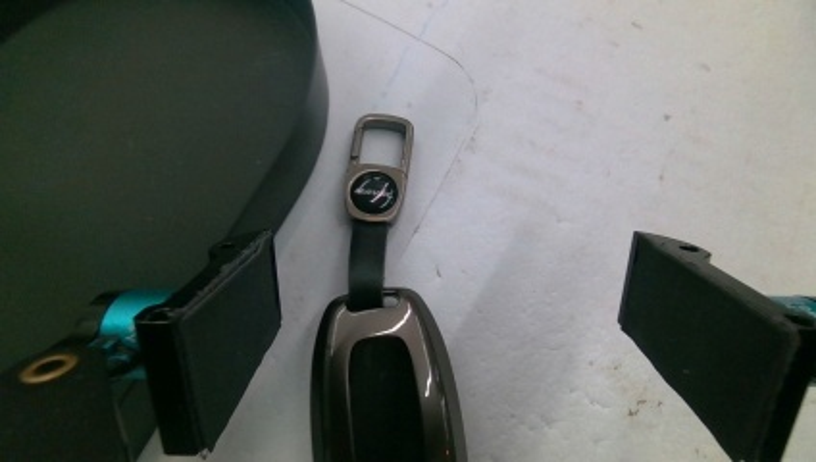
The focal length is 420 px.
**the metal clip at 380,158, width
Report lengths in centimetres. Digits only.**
2.1

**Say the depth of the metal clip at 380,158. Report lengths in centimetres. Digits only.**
15.1

